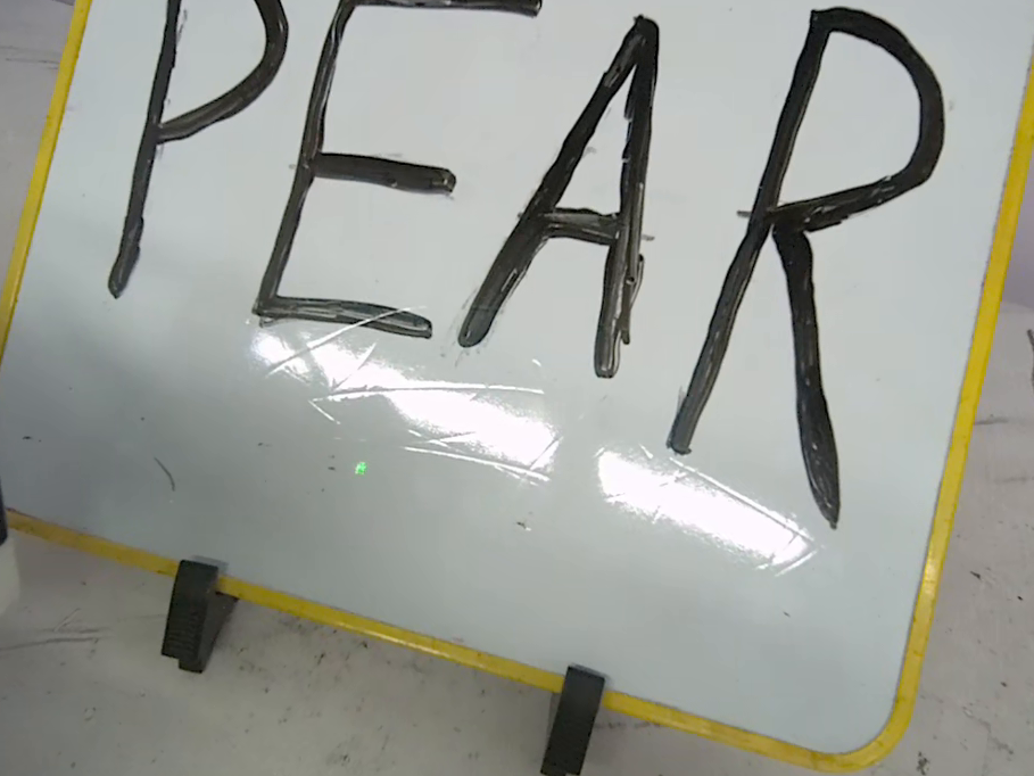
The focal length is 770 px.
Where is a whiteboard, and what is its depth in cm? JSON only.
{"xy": [299, 384], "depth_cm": 28.0}
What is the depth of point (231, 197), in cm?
28.7
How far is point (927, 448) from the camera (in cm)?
25.8
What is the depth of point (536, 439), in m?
0.271
